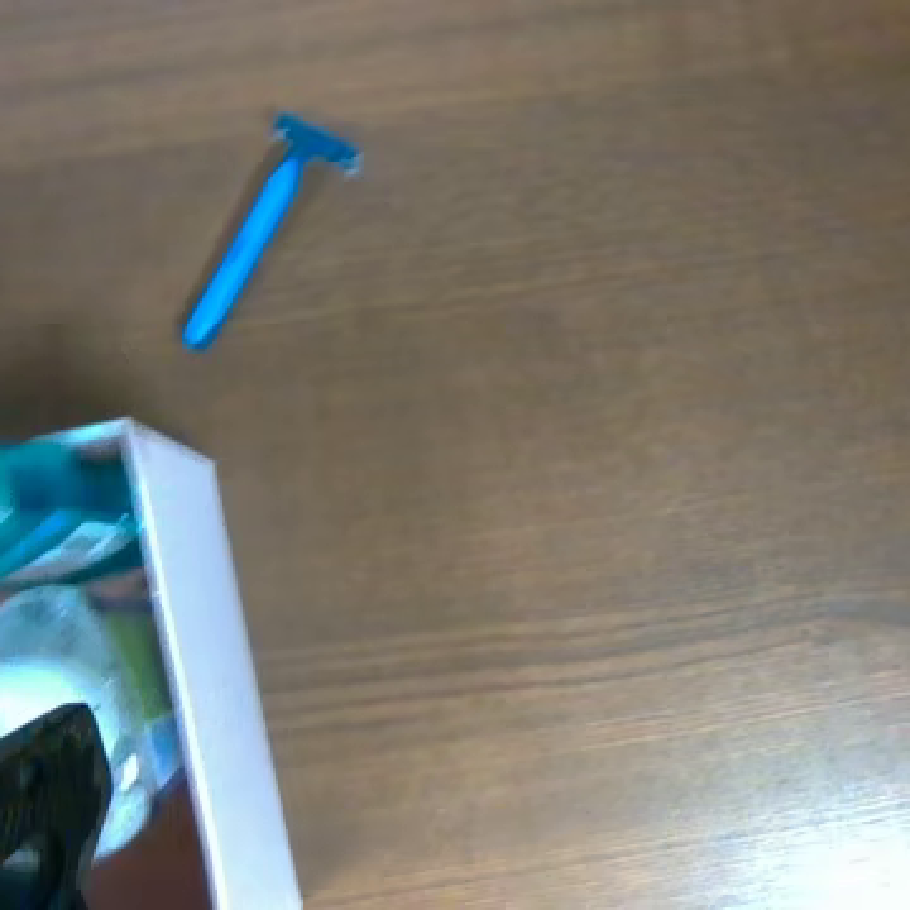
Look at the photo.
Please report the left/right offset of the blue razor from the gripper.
The arm's lateral step to align the jaws with the blue razor is 8.7 cm to the left.
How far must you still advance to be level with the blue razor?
To be level with the blue razor, the gripper must still advance 32.2 cm.
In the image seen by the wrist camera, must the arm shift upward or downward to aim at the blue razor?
To point straight at the blue razor, the robot's hand shifts in its camera picture up.
